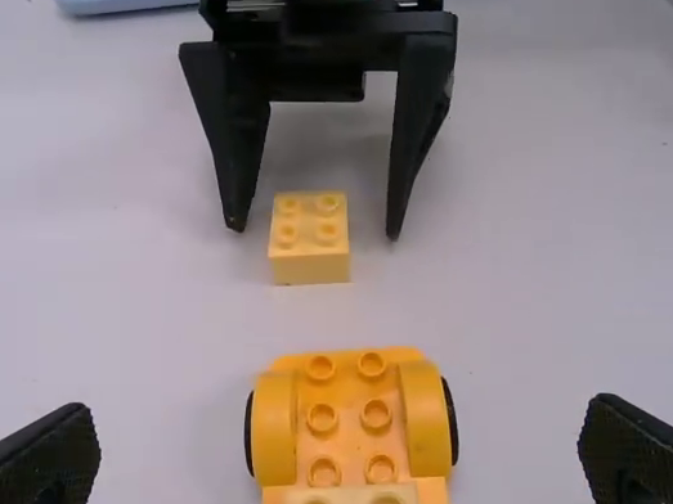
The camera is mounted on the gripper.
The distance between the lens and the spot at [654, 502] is 3.2 in.
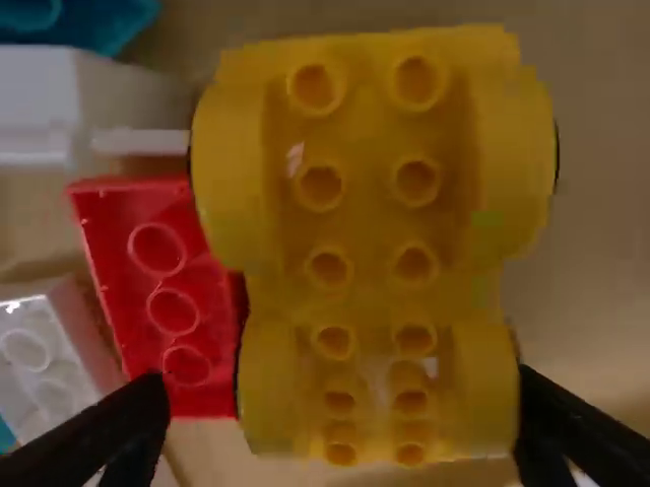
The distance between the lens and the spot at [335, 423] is 3.3 in.
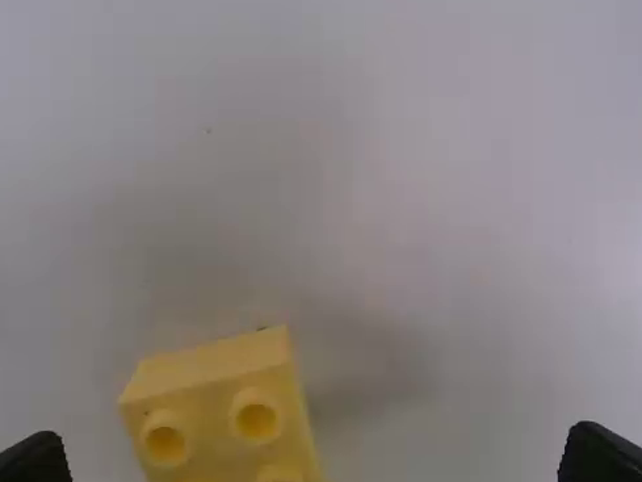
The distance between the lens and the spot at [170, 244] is 4.0 in.
